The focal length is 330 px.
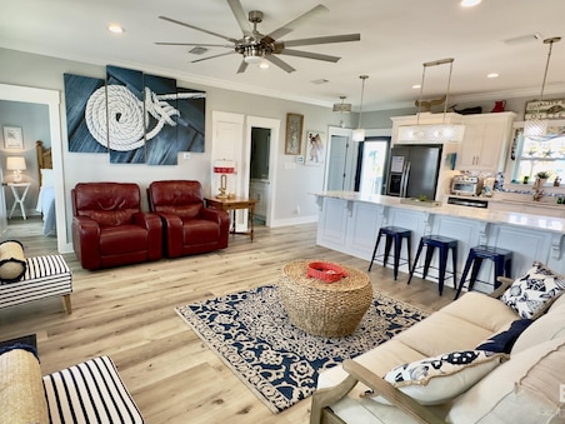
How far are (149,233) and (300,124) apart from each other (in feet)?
13.1

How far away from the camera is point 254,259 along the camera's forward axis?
14.7 ft

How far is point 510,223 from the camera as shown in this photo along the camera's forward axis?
351 cm

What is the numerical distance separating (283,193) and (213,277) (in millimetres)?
3298

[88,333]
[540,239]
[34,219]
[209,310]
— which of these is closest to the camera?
[88,333]

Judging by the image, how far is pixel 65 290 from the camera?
2532 mm

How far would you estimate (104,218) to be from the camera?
4021 millimetres

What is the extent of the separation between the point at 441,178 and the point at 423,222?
236 cm

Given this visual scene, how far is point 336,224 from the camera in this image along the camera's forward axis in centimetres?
517

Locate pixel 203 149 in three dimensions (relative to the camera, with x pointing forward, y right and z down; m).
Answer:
(5.27, -1.34, -1.03)

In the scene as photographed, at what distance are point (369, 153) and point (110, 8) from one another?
6.19 metres

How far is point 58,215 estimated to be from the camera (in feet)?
13.2

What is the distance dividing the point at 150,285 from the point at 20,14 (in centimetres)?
283

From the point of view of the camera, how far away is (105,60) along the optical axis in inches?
160

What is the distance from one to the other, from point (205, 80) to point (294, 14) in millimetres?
2651

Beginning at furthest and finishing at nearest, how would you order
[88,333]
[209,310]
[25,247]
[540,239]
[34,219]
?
[34,219] > [25,247] > [540,239] > [209,310] > [88,333]

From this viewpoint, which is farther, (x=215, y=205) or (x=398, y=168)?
(x=398, y=168)

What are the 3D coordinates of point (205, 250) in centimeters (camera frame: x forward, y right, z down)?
(448, -110, 55)

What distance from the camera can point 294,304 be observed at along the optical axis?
2.57m

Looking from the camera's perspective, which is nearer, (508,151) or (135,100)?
(135,100)

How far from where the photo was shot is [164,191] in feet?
15.1

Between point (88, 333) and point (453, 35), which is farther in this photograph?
point (453, 35)

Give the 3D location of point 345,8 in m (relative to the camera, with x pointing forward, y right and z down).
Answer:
(2.70, 0.48, -1.62)
